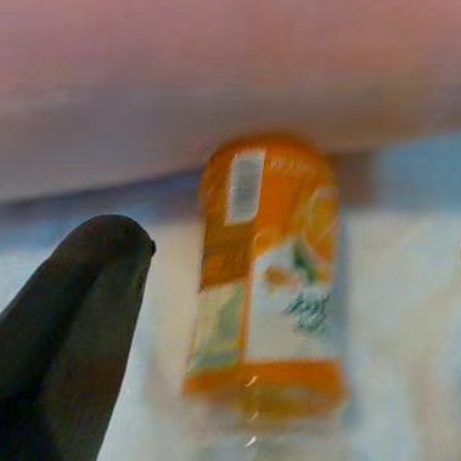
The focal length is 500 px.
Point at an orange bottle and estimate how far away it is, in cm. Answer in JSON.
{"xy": [264, 364], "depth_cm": 14.5}
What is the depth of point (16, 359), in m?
0.061
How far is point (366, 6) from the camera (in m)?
0.151
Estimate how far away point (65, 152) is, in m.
0.167
